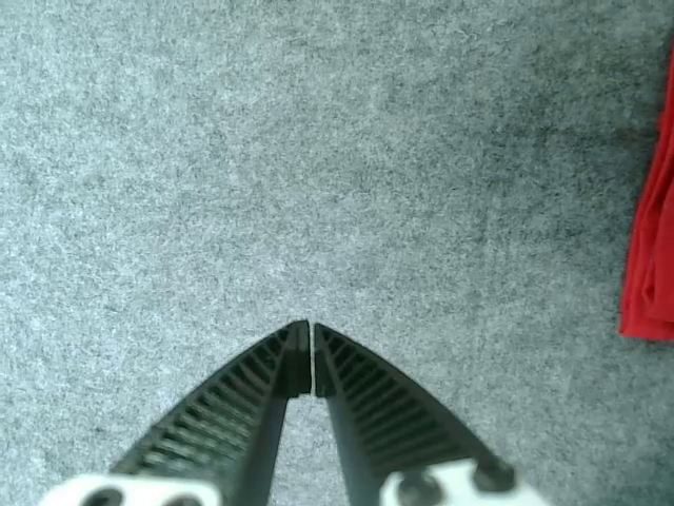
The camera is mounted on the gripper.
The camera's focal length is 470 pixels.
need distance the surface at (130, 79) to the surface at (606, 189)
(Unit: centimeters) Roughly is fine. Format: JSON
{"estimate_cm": 26}
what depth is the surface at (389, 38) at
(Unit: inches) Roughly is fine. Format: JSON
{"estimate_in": 10}
